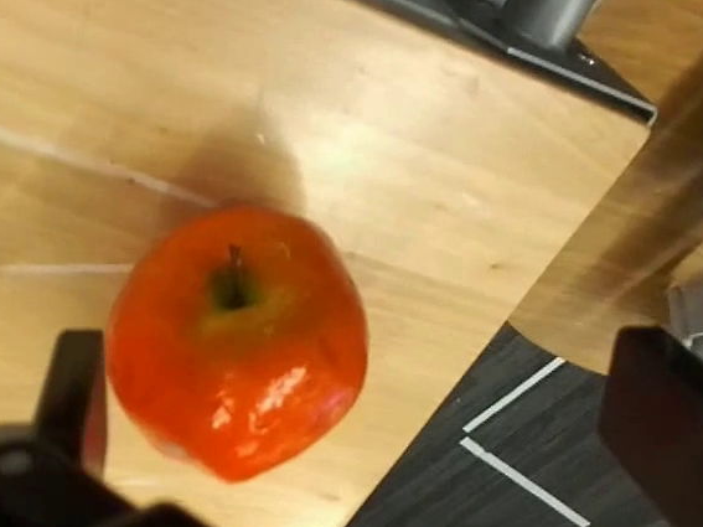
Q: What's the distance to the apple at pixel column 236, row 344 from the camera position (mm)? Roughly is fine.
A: 239 millimeters
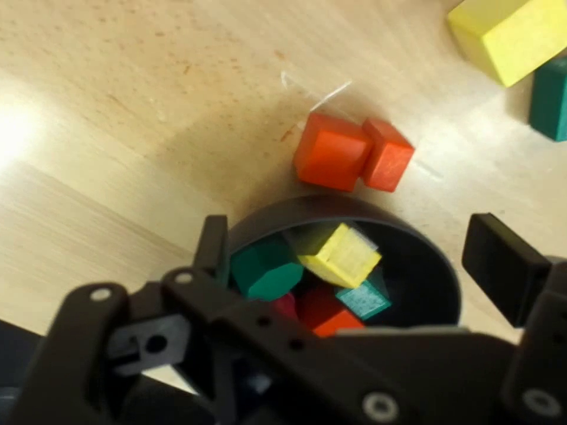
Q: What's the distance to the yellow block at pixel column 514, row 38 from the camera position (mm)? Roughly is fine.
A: 212 millimeters
